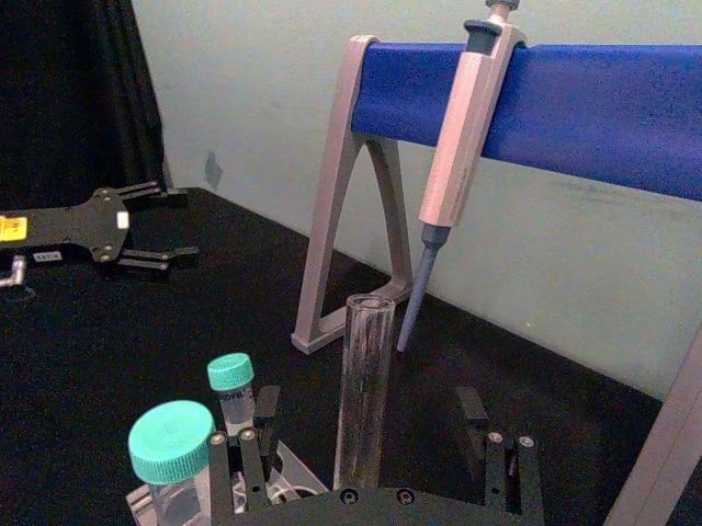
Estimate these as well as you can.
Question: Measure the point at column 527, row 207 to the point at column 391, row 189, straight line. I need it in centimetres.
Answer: 12.6 centimetres.

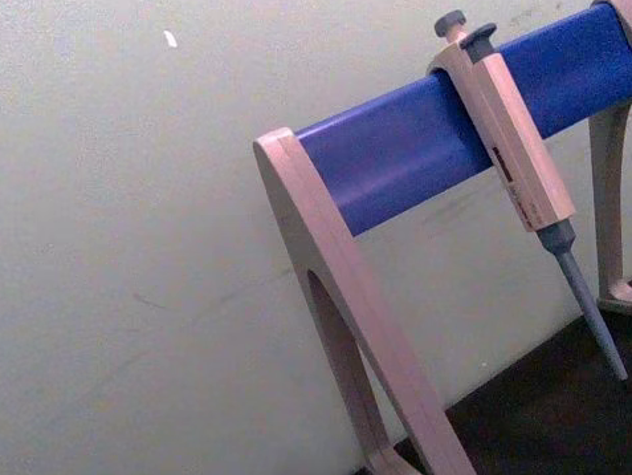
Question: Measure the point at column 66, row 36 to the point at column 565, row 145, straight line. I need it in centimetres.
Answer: 38.9 centimetres.

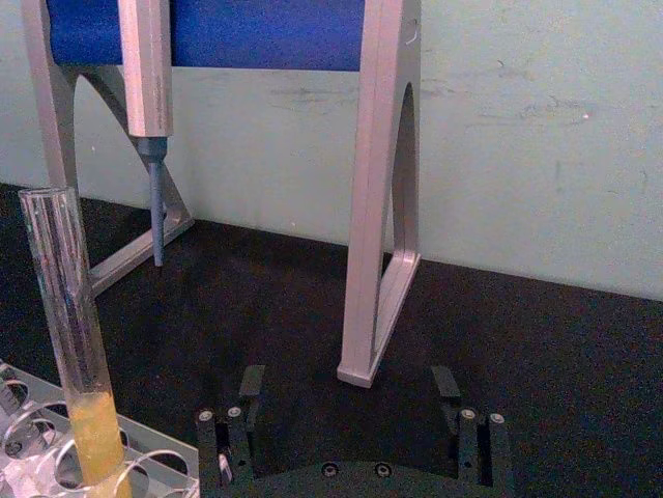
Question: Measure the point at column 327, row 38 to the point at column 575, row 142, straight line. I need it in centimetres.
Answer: 21.9 centimetres.

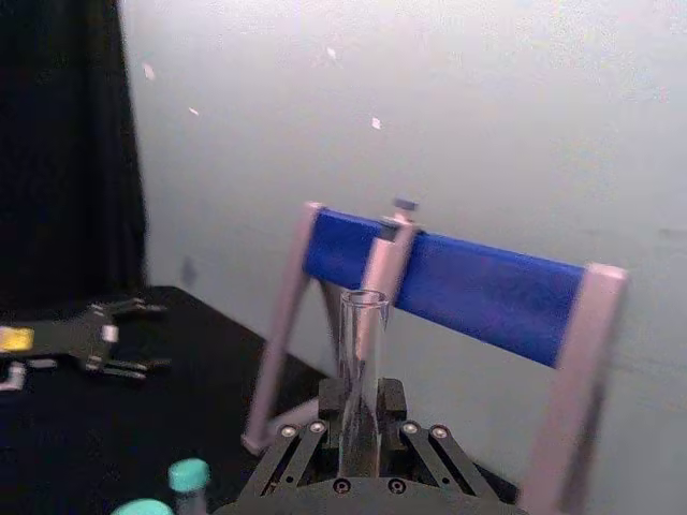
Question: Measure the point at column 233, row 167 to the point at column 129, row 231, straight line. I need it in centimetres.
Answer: 41.5 centimetres.

